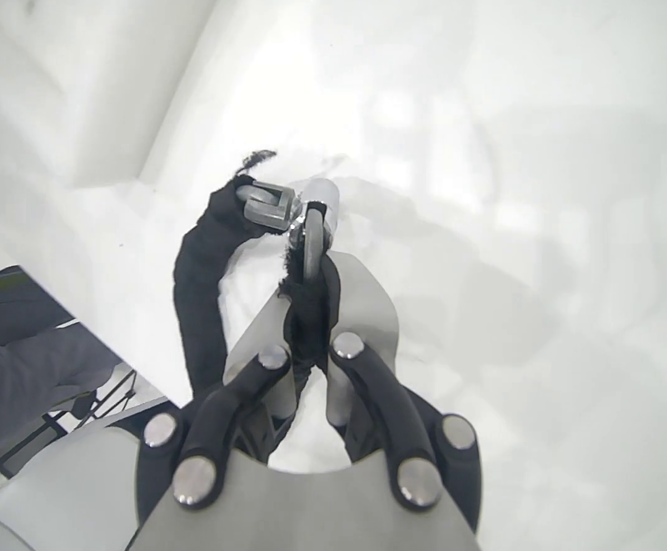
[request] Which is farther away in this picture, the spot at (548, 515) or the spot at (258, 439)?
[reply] the spot at (548, 515)
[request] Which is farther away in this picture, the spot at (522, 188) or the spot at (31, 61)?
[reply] the spot at (31, 61)
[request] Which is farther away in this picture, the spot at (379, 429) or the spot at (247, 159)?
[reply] the spot at (247, 159)
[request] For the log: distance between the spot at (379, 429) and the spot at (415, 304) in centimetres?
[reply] 11.1 centimeters
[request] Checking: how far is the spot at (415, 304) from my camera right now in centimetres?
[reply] 17.3 centimeters
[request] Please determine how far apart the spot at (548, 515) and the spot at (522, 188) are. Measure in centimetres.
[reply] 21.7 centimeters
